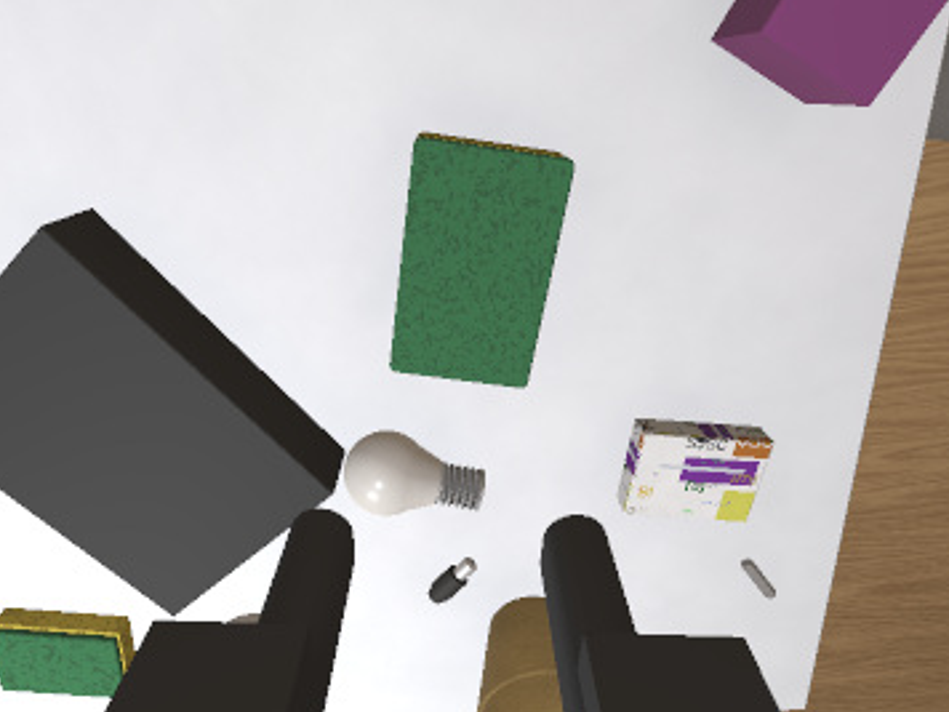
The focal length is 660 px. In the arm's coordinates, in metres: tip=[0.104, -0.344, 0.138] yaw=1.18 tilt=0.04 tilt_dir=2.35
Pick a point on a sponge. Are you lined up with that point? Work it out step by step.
Sponge: at (478, 257)
Where the gripper would land: (446, 272)
Gap right in the image ≈ 0.014 m
Gap up in the image ≈ 0.007 m
Image right, in the arm's axes = (cos(yaw), sin(yaw)) = (cos(1.18), sin(1.18)) = (0.381, 0.925)
Image up, in the arm's axes = (-sin(yaw), cos(yaw)) = (-0.925, 0.381)
Move = gap right × image right + gap up × image up = 0.014 × (0.381, 0.925) + 0.007 × (-0.925, 0.381) = (-0.001, 0.016) m
New position = tip + move = (0.104, -0.344) + (-0.001, 0.016) = (0.103, -0.328) m
Distance to move = √((-0.001)² + 0.016²) = 0.016 m
Lined up (within 0.02 m)? 0.016 < 0.02, so yes
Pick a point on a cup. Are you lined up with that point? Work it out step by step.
Cup: at (526, 702)
Where the gripper would land: (446, 272)
Gap right in the image ≈ 0.060 m
Gap up in the image ≈ -0.294 m
Image right, in the arm's axes = (cos(yaw), sin(yaw)) = (cos(1.18), sin(1.18)) = (0.381, 0.925)
Image up, in the arm's axes = (-sin(yaw), cos(yaw)) = (-0.925, 0.381)
Move = gap right × image right + gap up × image up = 0.060 × (0.381, 0.925) + (-0.294) × (-0.925, 0.381) = (0.295, -0.057) m
New position = tip + move = (0.104, -0.344) + (0.295, -0.057) = (0.399, -0.401) m
Distance to move = √(0.295² + (-0.057)²) = 0.300 m
Lined up (within 0.02 m)? 0.300 ≥ 0.02, so no
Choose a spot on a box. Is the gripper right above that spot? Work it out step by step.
Box: at (121, 414)
Where the gripper would land: (446, 272)
Gap right in the image ≈ -0.166 m
Gap up in the image ≈ -0.072 m
Image right, in the arm's axes = (cos(yaw), sin(yaw)) = (cos(1.18), sin(1.18)) = (0.381, 0.925)
Image up, in the arm's axes = (-sin(yaw), cos(yaw)) = (-0.925, 0.381)
Move = gap right × image right + gap up × image up = -0.166 × (0.381, 0.925) + (-0.072) × (-0.925, 0.381) = (0.003, -0.181) m
New position = tip + move = (0.104, -0.344) + (0.003, -0.181) = (0.107, -0.525) m
Distance to move = √(0.003² + (-0.181)²) = 0.181 m
Lined up (within 0.02 m)? 0.181 ≥ 0.02, so no
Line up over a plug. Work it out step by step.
Plug: at (451, 580)
Where the gripper would land: (446, 272)
Gap right in the image ≈ 0.006 m
Gap up in the image ≈ -0.207 m
Image right, in the arm's axes = (cos(yaw), sin(yaw)) = (cos(1.18), sin(1.18)) = (0.381, 0.925)
Image up, in the arm's axes = (-sin(yaw), cos(yaw)) = (-0.925, 0.381)
Move = gap right × image right + gap up × image up = 0.006 × (0.381, 0.925) + (-0.207) × (-0.925, 0.381) = (0.194, -0.073) m
New position = tip + move = (0.104, -0.344) + (0.194, -0.073) = (0.298, -0.417) m
Distance to move = √(0.194² + (-0.073)²) = 0.207 m
Lined up before the move (within 0.02 m)? 0.207 ≥ 0.02, so no
